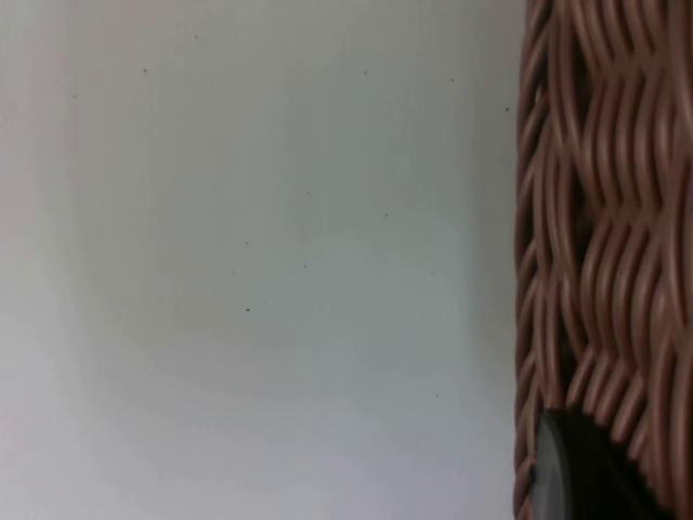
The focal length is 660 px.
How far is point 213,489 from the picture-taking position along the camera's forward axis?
0.26 m

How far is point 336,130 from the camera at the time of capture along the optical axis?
0.26 metres

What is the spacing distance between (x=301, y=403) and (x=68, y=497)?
3.59 inches

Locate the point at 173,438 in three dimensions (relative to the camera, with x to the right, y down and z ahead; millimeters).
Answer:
(-67, 63, 253)

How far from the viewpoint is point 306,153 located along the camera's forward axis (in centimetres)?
25.3

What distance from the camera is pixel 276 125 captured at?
0.25 m

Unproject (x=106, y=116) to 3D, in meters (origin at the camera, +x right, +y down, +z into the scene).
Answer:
(-0.082, -0.052, 0.225)

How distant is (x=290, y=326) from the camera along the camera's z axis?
0.864 ft

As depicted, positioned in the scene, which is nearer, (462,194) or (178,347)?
(178,347)

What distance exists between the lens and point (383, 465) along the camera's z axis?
0.29 metres

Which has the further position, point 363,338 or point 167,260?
point 363,338

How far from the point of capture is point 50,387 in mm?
234

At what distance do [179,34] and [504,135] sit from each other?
0.14m

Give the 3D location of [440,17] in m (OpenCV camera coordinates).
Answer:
(0.035, -0.101, 0.265)

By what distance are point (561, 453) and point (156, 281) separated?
0.16 metres

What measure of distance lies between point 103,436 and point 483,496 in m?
0.17

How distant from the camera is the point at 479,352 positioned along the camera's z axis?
0.30 meters

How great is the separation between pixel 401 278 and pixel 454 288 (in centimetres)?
2.6

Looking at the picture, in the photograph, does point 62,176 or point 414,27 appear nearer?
point 62,176

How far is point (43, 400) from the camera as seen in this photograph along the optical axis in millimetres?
234
